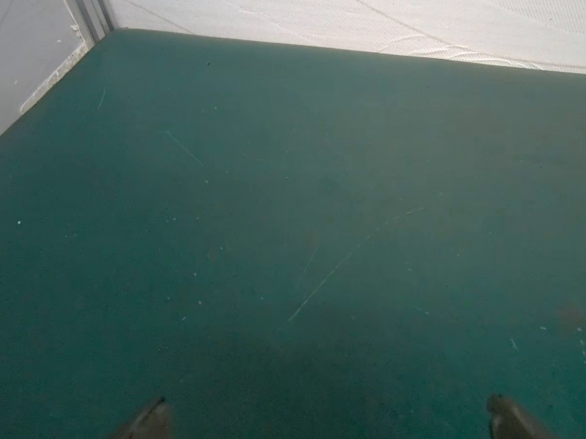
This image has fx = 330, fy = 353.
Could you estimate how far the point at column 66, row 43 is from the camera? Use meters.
0.392 metres

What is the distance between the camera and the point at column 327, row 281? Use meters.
0.192 metres

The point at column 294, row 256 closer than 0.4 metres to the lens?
Yes

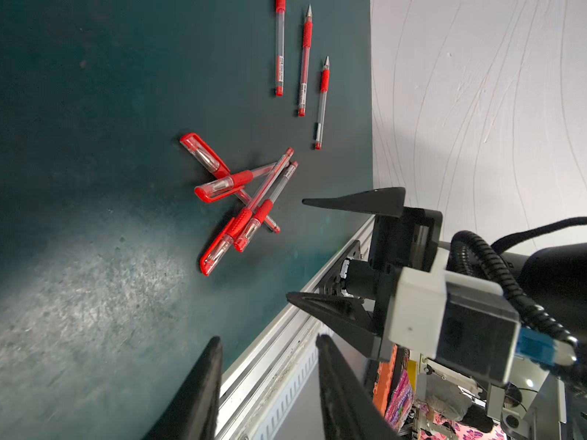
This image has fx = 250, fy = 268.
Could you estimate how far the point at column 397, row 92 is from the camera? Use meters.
0.645 metres

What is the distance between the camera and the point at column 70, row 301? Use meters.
0.124 metres

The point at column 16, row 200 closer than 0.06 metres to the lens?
No

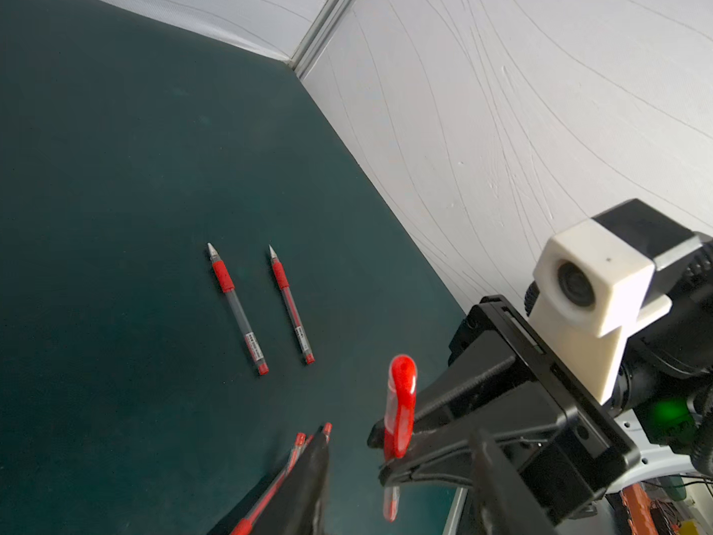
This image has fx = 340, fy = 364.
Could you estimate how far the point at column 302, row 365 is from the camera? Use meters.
0.362 metres

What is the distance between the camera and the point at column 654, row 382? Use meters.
0.183 metres

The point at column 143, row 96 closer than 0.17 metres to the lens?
No

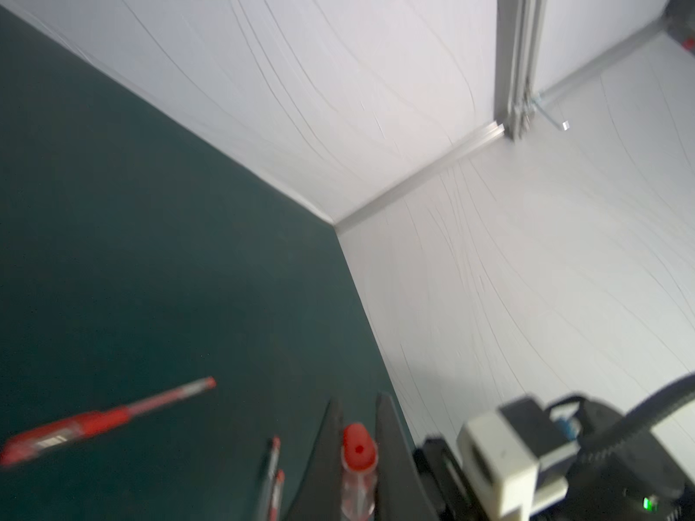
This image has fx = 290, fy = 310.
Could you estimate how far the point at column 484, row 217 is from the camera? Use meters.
0.783 metres

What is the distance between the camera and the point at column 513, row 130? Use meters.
0.770 metres

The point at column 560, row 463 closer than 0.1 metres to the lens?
No

